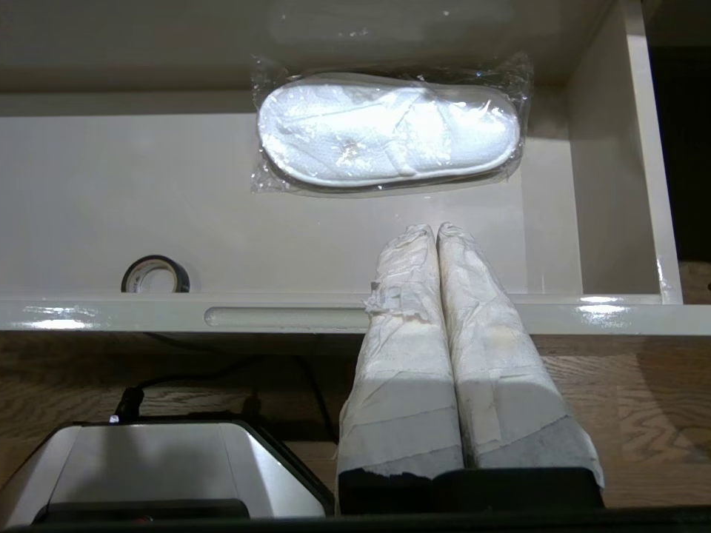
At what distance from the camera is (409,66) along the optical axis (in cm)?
50.7

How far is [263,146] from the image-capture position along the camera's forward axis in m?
0.53

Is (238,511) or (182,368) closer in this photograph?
(238,511)

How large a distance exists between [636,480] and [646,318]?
678 millimetres

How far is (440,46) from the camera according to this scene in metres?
0.47

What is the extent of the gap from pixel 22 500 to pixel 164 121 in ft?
1.60

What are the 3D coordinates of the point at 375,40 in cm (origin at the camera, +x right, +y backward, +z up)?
(2.2, -47.1, 22.2)

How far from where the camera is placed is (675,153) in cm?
89.9

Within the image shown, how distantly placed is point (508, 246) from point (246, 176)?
0.29 m

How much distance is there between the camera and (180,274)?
508 millimetres

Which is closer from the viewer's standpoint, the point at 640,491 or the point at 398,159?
the point at 398,159

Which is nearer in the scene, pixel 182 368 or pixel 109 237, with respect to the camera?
pixel 109 237

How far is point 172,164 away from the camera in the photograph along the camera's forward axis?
551 millimetres

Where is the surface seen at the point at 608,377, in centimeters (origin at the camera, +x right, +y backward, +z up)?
(44.6, -80.8, -19.5)

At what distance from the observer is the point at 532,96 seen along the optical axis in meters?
0.53

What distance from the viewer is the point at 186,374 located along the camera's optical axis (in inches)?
35.11

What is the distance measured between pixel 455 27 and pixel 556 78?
0.485 ft

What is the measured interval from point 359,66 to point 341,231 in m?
0.18

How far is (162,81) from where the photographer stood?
55.9 cm

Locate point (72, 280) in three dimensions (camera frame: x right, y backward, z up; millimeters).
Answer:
(-293, -527, -15)

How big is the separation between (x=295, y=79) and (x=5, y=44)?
11.29 inches
